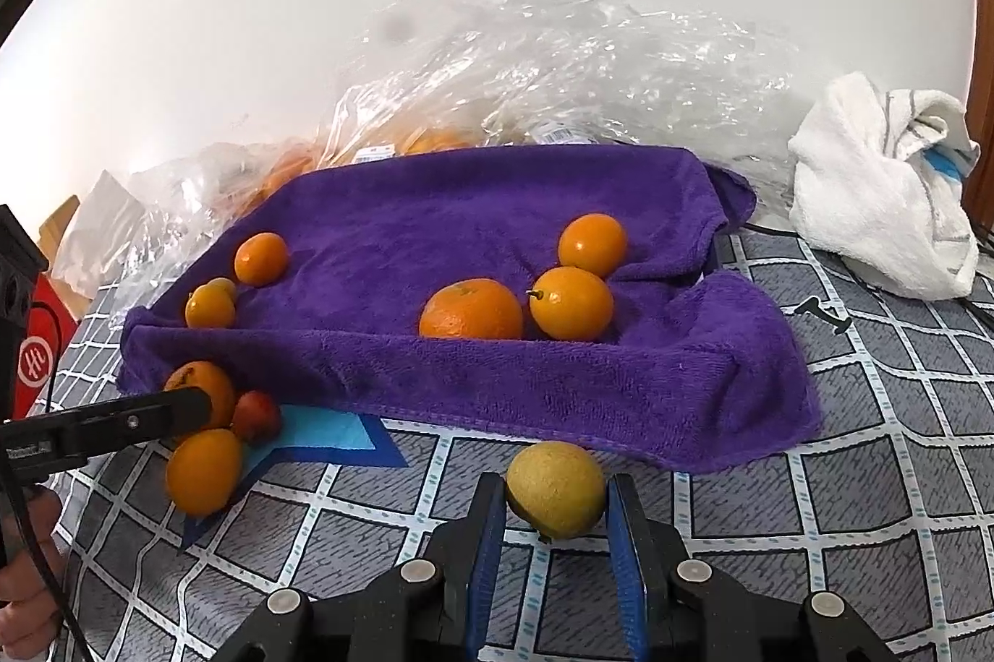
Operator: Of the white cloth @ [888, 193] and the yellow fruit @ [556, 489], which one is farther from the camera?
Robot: The white cloth.
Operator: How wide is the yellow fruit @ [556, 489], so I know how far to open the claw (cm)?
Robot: 2.5 centimeters.
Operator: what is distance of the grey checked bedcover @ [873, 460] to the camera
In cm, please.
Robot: 12.9 centimeters.
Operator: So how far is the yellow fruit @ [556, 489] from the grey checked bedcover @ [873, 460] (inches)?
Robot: 4.5 inches.
